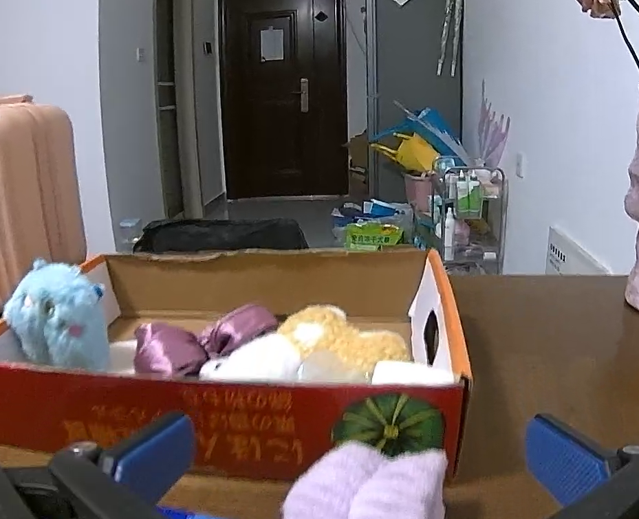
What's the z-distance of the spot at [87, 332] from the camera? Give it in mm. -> 327 mm
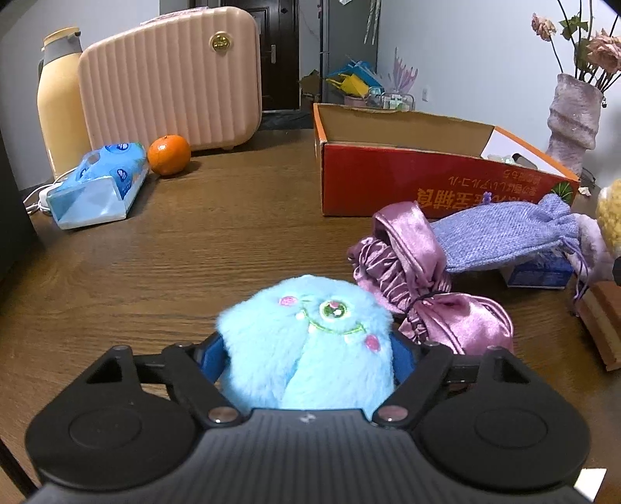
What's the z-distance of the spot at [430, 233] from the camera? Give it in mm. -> 148 mm
